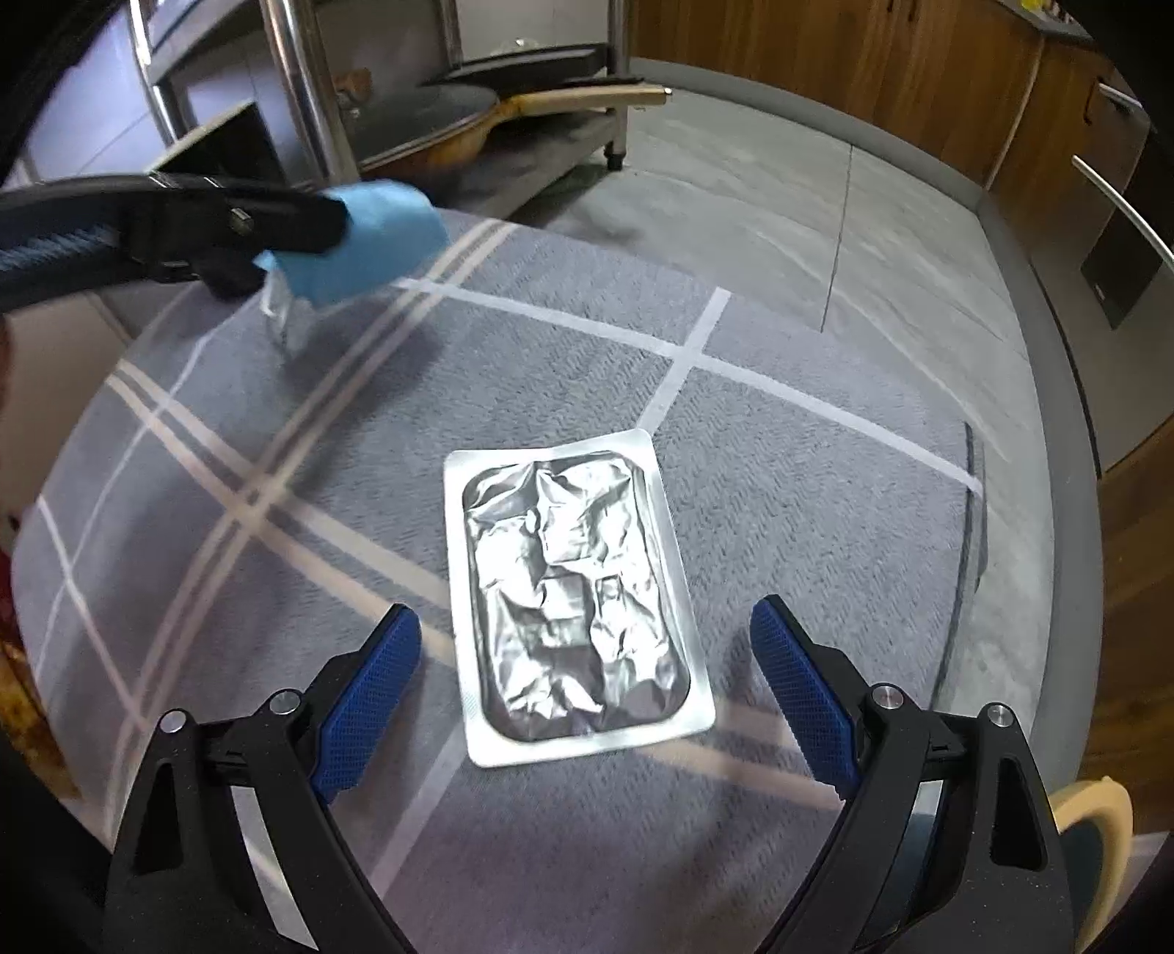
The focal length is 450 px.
<question>To widen the gap between the mask and the crumpled silver foil pouch, which way in the picture should the mask be slid, right or left?</question>
<answer>Left</answer>
<question>Suppose the mask was accidentally set down in the crumpled silver foil pouch's spot. To return it, should it go left or right in this view?</question>
<answer>Left</answer>
<question>Scanning this photo from top to bottom, which of the crumpled silver foil pouch or the mask do you reach last?</question>
<answer>The crumpled silver foil pouch</answer>
